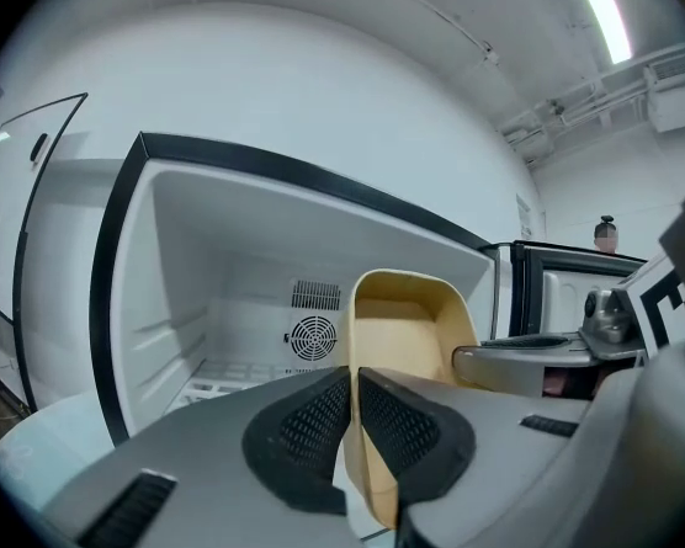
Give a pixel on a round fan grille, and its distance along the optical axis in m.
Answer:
(314, 338), 0.316 m

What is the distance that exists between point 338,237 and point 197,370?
0.258m

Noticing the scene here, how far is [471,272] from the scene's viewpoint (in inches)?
9.19

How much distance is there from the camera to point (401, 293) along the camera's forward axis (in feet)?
0.482

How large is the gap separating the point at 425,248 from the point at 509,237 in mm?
1522

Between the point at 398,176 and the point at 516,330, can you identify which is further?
the point at 398,176

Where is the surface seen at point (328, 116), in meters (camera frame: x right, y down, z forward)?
(-0.071, -0.658, 0.638)

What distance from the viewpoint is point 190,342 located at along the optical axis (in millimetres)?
186

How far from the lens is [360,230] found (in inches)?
6.39

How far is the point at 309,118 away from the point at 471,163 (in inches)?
42.45

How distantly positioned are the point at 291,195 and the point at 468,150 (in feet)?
4.910

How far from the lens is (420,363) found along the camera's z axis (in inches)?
5.57

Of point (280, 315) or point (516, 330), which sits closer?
point (516, 330)

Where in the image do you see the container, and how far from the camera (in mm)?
(409, 325), 149 mm

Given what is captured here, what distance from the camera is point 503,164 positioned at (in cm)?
120.4

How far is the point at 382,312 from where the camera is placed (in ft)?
0.486

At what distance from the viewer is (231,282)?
0.918 feet

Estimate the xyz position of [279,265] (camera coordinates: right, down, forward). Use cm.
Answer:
(-10.8, -1.4, 31.0)

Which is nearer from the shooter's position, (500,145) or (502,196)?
(502,196)
